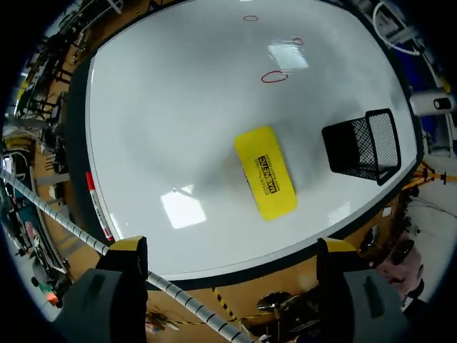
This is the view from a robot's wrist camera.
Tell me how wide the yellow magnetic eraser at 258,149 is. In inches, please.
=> 1.9 in
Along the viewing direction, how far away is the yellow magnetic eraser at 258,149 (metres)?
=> The depth is 0.171 m.
